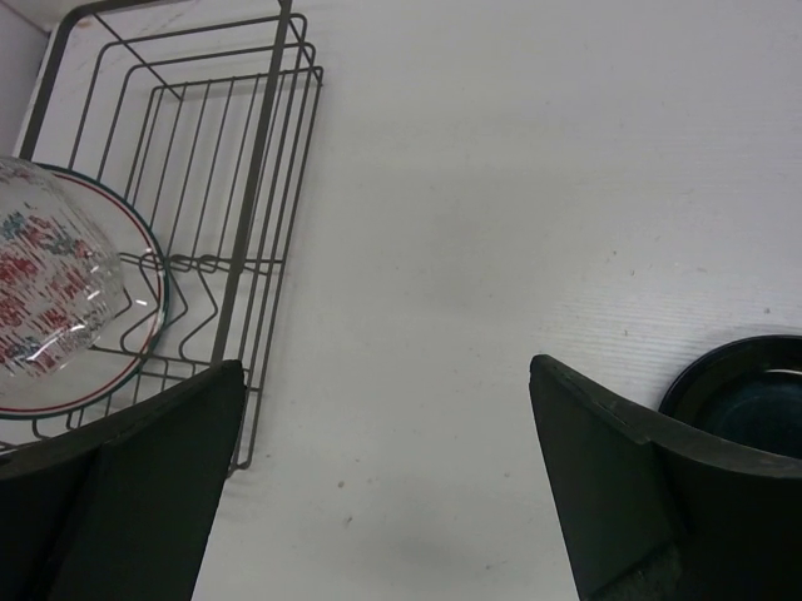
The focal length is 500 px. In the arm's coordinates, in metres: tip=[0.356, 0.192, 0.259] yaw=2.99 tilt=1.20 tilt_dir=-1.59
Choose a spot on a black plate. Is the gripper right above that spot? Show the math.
Black plate: at (739, 393)
Going straight down, the gripper lands at: (501, 420)
Gap right in the picture ≈ 0.150 m
Gap up in the picture ≈ 0.011 m
Picture right, in the arm's axes = (cos(yaw), sin(yaw)) = (cos(2.99), sin(2.99)) = (-0.989, 0.151)
Picture up, in the arm's axes = (-sin(yaw), cos(yaw)) = (-0.151, -0.989)
Move = gap right · picture right + gap up · picture up = 0.150 · (-0.989, 0.151) + 0.011 · (-0.151, -0.989) = (-0.150, 0.012) m
New position = tip + move = (0.356, 0.192) + (-0.150, 0.012) = (0.206, 0.204) m
Distance to move = √((-0.150)² + 0.012²) = 0.150 m
Lined up (within 0.02 m)? 0.150 ≥ 0.02, so no
